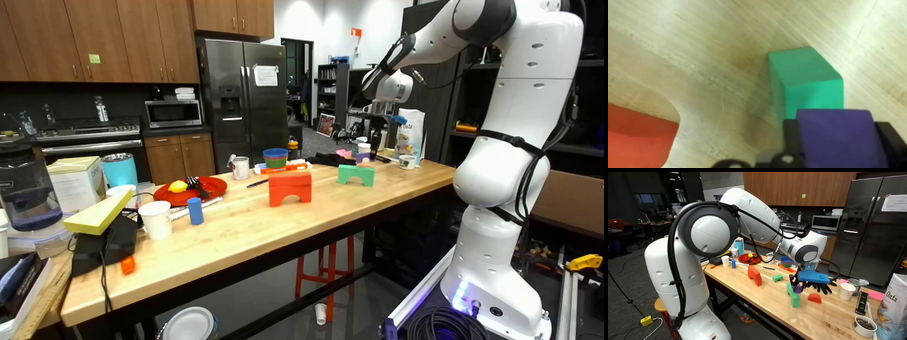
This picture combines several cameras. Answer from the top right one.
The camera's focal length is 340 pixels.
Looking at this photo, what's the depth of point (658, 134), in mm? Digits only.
266
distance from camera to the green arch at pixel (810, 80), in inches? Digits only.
8.2
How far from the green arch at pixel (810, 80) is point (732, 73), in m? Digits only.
0.088
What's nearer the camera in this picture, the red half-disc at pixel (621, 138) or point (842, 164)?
point (842, 164)
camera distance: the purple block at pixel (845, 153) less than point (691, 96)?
Yes.
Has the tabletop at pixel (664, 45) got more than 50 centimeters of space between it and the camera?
No.
